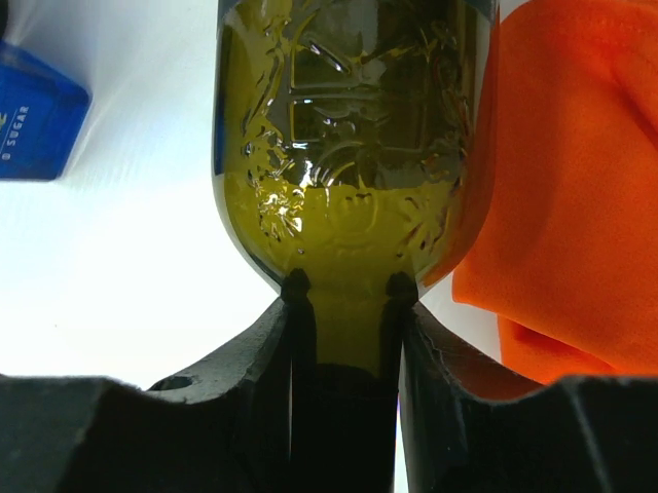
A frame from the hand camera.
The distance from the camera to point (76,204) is 0.266 m.
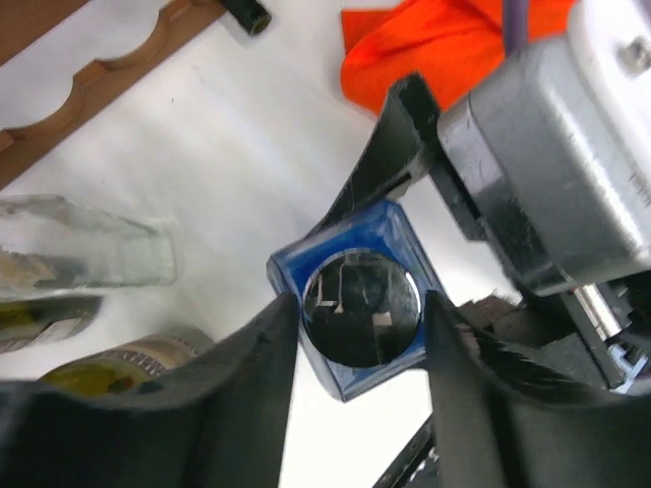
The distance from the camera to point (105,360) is 0.256 m.
